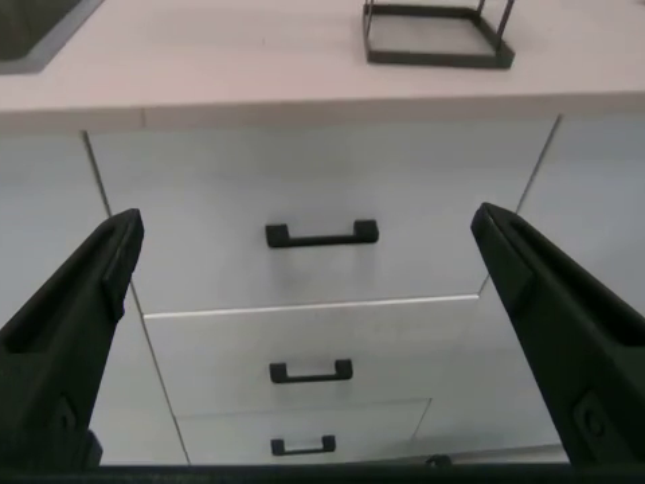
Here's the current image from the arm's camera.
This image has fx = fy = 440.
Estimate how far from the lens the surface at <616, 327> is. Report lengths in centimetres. From the lens, the surface at <616, 327> is about 9cm away.
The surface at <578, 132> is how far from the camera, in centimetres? The depth of the surface at <578, 132> is 37cm.
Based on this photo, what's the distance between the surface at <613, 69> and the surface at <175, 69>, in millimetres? The actual distance between the surface at <613, 69> and the surface at <175, 69> is close to 340mm.
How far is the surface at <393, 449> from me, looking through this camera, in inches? In this image, the depth of the surface at <393, 449> is roughly 29in.
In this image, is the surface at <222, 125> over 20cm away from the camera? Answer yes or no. Yes.
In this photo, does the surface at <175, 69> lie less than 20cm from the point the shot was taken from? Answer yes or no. No.
